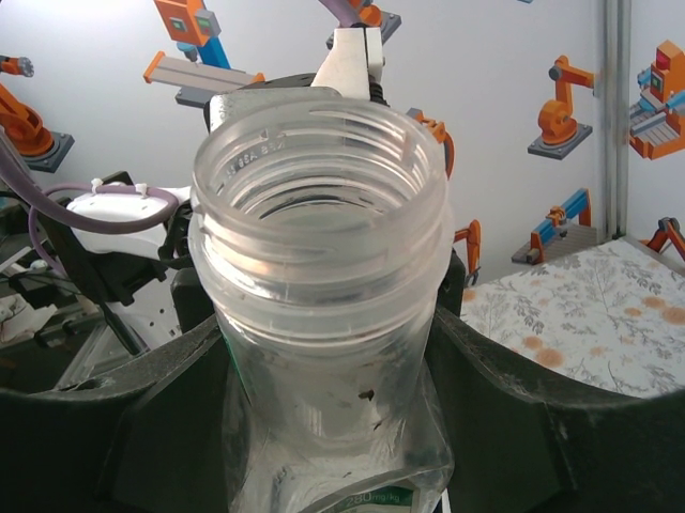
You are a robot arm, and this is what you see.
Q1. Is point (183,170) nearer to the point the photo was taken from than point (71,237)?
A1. Nope.

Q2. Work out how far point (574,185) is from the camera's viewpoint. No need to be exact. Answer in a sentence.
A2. Its depth is about 0.85 m.

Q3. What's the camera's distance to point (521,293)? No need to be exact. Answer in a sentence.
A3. The camera is 0.78 m from point (521,293).

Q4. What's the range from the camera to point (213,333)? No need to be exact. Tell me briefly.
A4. 0.11 m, roughly.

